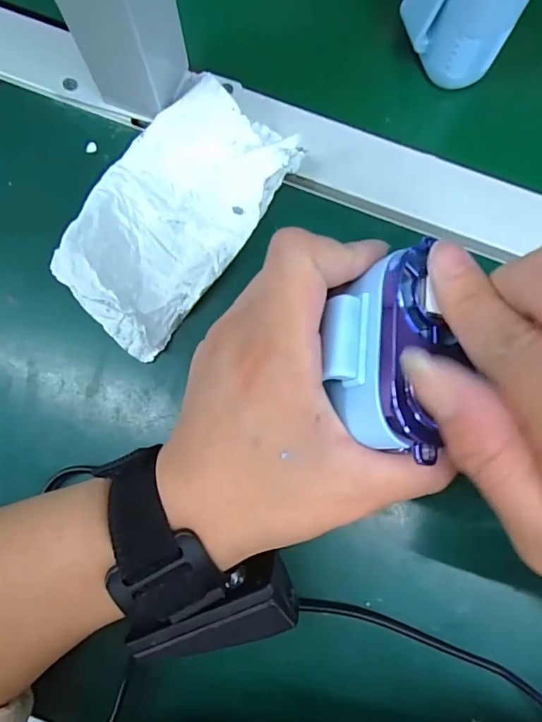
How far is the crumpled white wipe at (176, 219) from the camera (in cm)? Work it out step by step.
Edges: (296, 135), (126, 352)
True size ~ 14.4 cm
Size in pixels = sqrt((296 - 126)**2 + (352 - 135)**2) = 276 px
Focal length ~ 480 px
Distance = focal length * true size / size in pixels = 480 * 14.4 / 276 = 25.0 cm
